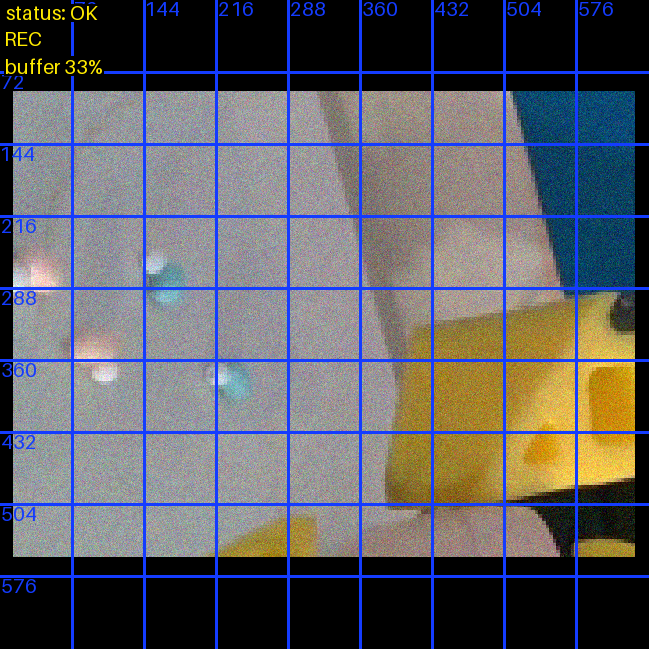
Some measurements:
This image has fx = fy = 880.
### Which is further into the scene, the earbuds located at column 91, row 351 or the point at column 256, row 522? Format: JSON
{"result": "point at column 256, row 522"}

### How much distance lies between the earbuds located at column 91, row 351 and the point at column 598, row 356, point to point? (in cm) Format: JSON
{"result_cm": 31.8}

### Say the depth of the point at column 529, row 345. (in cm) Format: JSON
{"result_cm": 12.1}

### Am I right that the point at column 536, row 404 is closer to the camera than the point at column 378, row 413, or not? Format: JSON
{"result": true}

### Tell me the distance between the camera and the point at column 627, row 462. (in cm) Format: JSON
{"result_cm": 11.9}

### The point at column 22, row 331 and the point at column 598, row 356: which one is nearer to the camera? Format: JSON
{"result": "point at column 598, row 356"}

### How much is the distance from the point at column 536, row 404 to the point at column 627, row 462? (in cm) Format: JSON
{"result_cm": 1.8}

